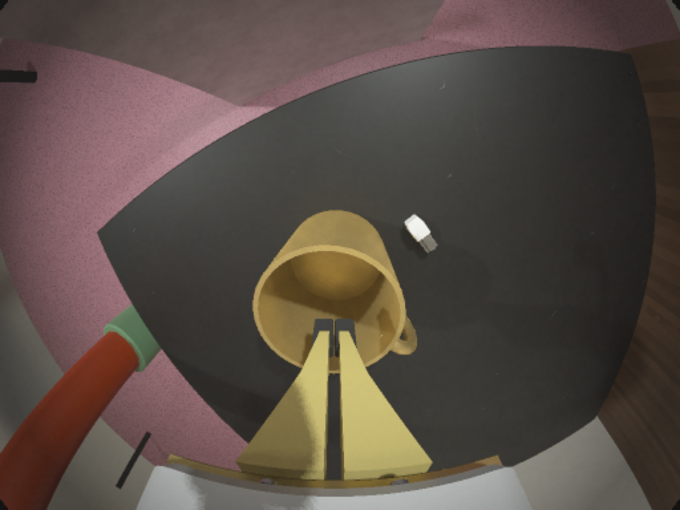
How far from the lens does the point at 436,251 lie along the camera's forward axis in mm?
226

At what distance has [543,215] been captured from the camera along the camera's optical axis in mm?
208

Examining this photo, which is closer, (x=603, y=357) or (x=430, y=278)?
(x=430, y=278)

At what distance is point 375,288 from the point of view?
22.3 cm

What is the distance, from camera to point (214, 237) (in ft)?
0.75

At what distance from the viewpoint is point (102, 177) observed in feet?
3.34

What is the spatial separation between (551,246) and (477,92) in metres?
0.18

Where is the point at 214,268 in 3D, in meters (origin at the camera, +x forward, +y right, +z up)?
(0.241, -0.126, -0.014)

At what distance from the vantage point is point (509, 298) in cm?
24.1

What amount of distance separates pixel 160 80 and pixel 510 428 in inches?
69.19

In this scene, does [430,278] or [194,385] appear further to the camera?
[194,385]

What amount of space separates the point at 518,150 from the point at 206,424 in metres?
2.54

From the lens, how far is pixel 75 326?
4.824 ft

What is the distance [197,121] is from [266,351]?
1.11 m

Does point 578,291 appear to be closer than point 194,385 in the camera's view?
Yes

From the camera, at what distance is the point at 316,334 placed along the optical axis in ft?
0.44

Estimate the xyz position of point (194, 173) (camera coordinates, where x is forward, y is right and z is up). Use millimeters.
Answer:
(208, -135, 76)

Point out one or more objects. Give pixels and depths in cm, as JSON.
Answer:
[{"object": "mug", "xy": [332, 291], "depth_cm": 23.9}, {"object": "plug", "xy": [421, 233], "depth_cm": 20.7}]
